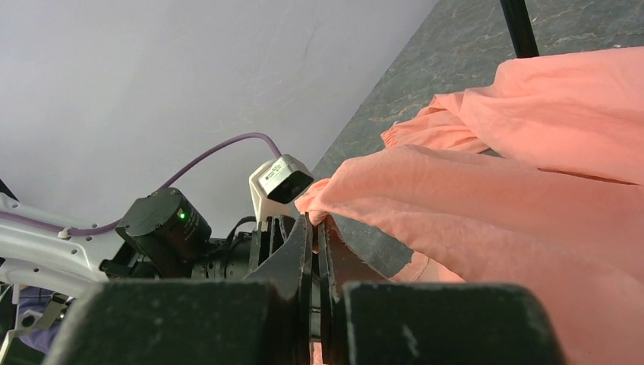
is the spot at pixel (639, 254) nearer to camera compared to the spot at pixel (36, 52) Yes
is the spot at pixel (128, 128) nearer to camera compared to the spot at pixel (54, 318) Yes
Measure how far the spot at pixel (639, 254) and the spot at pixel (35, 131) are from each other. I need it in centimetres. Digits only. 89.5
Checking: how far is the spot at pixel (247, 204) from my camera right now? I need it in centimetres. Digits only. 79.4
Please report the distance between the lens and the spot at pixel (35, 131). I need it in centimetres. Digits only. 65.5
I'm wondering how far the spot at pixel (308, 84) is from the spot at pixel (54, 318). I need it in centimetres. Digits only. 83.7
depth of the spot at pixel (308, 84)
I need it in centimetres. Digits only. 71.1
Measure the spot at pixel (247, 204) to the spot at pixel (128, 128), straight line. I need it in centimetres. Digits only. 30.1
